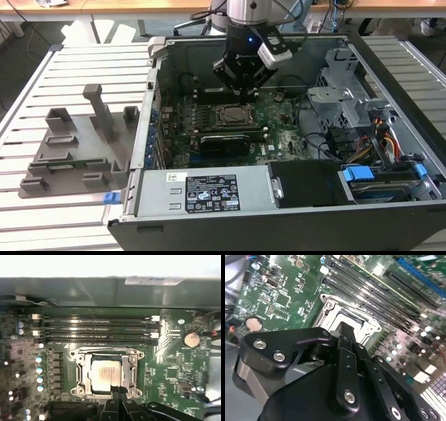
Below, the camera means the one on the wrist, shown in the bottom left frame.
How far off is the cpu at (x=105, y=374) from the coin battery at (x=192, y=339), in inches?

4.8

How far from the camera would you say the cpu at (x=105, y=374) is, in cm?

17.9

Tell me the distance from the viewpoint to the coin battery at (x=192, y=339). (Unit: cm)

17.4

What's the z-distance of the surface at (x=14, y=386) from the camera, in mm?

191

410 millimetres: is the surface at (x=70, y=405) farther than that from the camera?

No.

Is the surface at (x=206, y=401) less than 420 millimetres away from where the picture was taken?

Yes.

